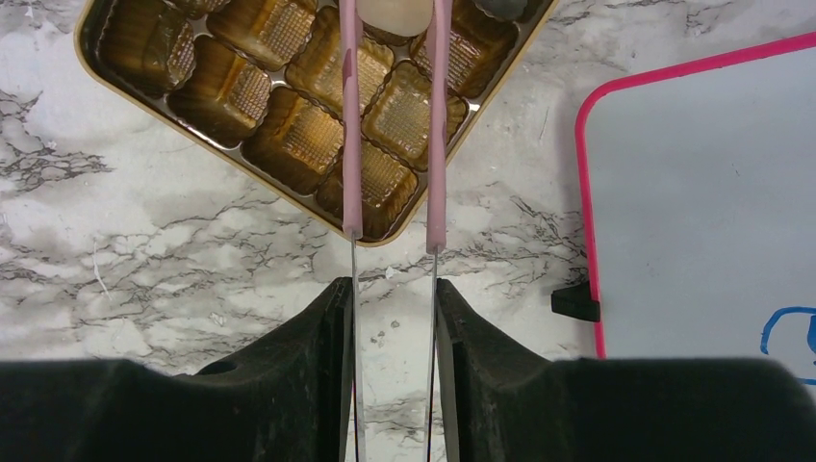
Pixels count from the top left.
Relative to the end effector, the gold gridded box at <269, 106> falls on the left.
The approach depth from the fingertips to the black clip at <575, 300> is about 5 cm.
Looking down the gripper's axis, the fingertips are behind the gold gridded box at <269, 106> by 12 cm.
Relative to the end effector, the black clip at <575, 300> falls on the right.
